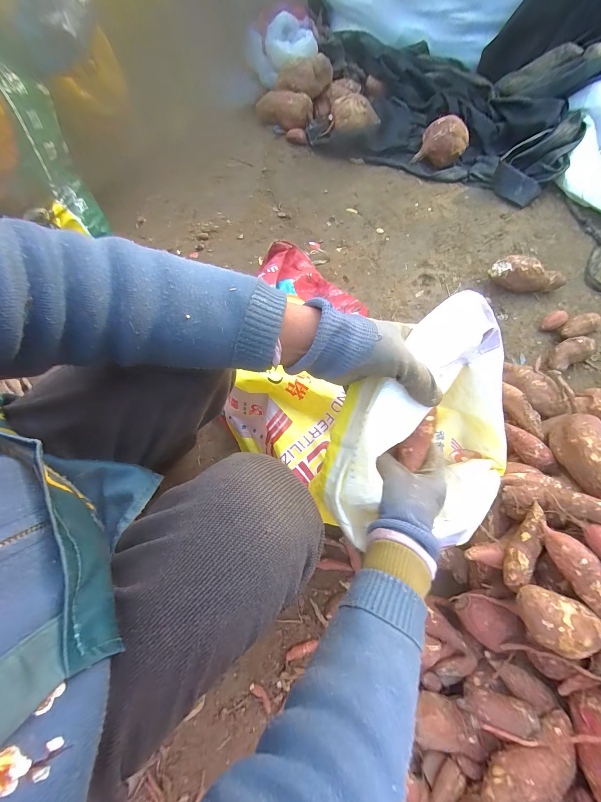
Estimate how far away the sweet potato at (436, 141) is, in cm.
115.2
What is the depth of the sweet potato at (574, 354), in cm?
77.3
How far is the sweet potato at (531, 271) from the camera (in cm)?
89.1
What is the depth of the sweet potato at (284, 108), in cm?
115.8
